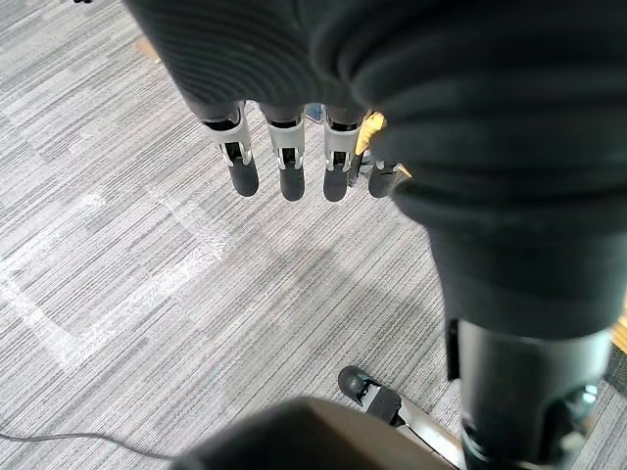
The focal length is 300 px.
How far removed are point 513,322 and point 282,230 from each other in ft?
1.829

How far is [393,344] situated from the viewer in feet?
1.796

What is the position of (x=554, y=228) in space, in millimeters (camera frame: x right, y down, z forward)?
(52, -4, 66)

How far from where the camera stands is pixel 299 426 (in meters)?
0.103

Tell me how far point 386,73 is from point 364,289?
53.9 centimetres

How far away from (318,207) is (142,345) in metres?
0.428

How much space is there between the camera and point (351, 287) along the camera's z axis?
1.897ft

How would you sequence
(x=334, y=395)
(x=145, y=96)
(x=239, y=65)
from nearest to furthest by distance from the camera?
(x=239, y=65), (x=334, y=395), (x=145, y=96)

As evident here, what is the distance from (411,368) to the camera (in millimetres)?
535

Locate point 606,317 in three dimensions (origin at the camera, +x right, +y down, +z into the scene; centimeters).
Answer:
(7.5, 1.9, 7.7)

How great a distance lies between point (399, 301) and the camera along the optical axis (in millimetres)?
569

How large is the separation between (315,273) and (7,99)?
899 millimetres

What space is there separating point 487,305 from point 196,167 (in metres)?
0.699

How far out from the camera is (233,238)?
61.4 centimetres

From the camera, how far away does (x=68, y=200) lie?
2.102ft

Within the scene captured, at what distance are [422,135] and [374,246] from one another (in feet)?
1.795

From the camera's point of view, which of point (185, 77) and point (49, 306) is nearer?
point (185, 77)

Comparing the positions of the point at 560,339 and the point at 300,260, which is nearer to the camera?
the point at 560,339

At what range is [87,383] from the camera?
1.728 feet

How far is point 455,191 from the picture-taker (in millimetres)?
65

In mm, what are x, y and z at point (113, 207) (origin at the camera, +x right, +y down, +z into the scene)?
(-445, -81, 636)

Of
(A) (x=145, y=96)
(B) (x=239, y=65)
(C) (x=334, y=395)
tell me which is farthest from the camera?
(A) (x=145, y=96)

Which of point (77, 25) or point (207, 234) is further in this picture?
point (77, 25)
